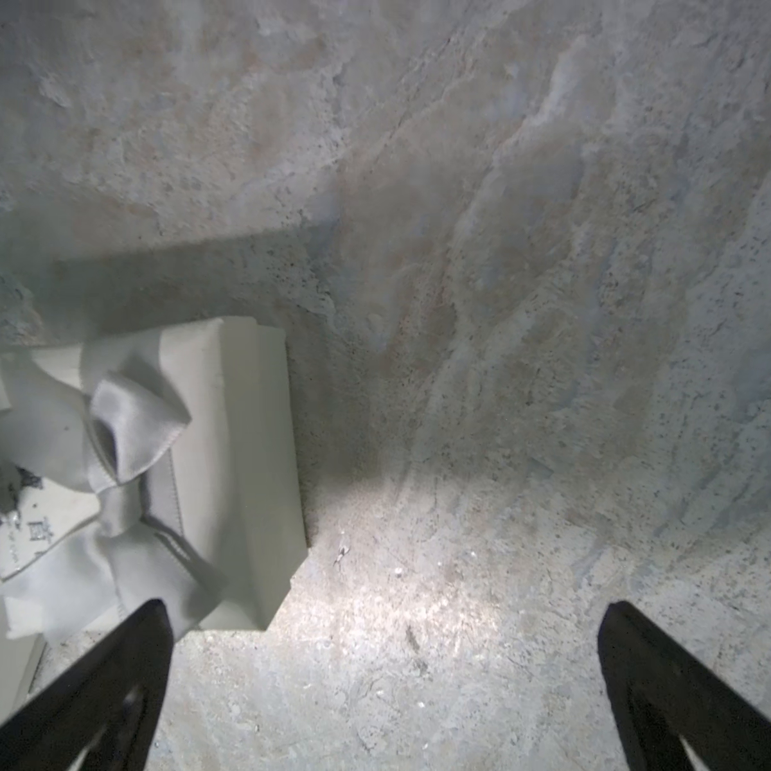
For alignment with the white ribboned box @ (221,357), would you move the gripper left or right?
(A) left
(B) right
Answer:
A
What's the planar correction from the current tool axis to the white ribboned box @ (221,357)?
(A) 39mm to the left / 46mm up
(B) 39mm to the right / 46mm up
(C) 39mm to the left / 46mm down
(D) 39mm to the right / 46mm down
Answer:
A
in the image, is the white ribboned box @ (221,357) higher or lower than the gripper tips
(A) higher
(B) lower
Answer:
A
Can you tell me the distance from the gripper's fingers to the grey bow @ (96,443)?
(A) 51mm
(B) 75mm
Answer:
B
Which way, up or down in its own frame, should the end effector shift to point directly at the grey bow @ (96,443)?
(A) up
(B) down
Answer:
A
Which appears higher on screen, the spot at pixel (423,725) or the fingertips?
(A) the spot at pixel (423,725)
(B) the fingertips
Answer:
B
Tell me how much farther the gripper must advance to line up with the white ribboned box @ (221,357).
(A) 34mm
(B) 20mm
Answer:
A
